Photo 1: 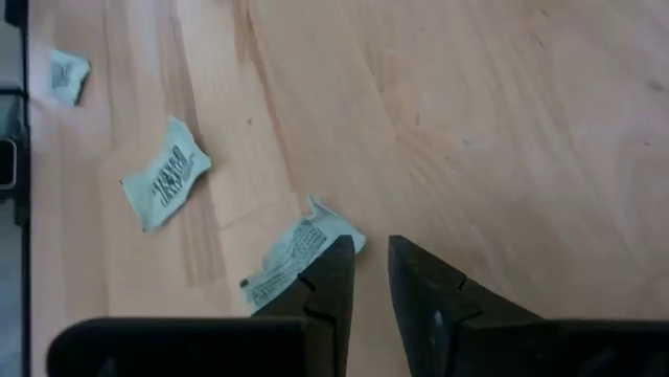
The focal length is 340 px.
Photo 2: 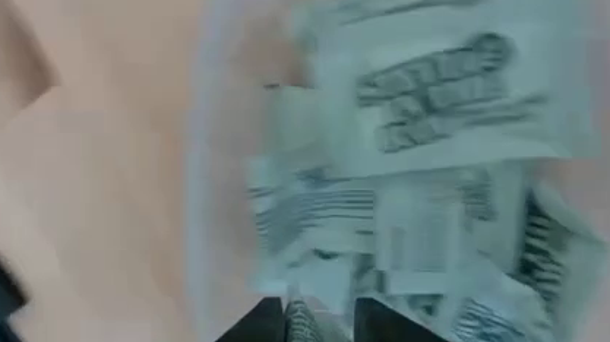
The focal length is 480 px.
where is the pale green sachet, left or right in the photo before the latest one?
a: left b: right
a
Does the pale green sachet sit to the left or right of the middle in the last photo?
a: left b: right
b
